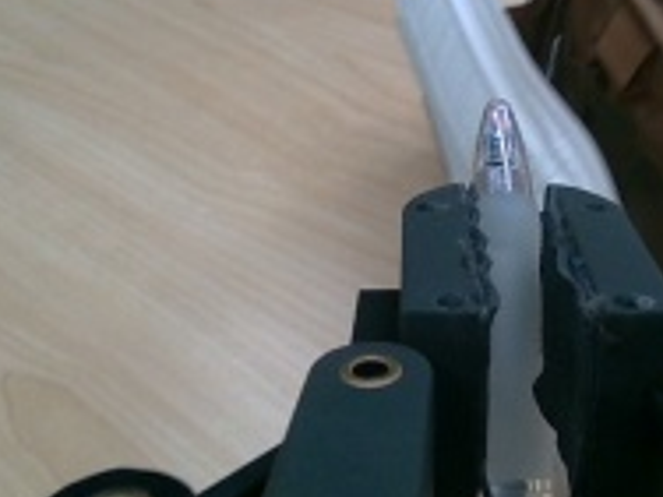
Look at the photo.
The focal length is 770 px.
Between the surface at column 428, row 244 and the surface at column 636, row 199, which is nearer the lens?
the surface at column 428, row 244
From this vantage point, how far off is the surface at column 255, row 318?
about 29.5 centimeters
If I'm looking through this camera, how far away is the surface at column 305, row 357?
about 27.9 centimeters
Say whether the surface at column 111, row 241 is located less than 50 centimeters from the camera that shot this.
yes
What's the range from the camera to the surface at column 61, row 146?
about 38.7 centimeters
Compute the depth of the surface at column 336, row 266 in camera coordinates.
about 30.7 centimeters
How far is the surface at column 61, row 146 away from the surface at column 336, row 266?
about 16.4 centimeters
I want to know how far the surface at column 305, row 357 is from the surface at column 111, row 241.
about 10.8 centimeters
